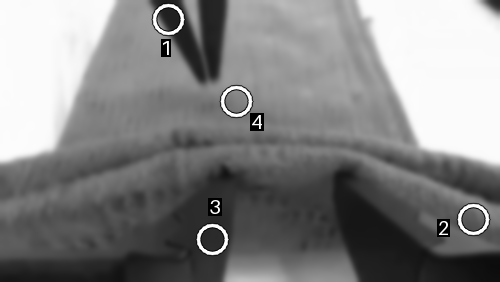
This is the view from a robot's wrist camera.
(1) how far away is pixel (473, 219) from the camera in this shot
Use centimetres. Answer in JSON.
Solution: {"answer_cm": 10.2}
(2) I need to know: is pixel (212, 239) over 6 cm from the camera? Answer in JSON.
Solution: {"answer": true}
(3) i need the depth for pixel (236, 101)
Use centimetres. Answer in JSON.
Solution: {"answer_cm": 21.3}
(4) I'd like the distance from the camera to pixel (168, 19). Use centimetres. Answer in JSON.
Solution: {"answer_cm": 13.0}
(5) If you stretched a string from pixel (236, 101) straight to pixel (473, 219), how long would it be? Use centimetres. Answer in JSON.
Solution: {"answer_cm": 15.1}
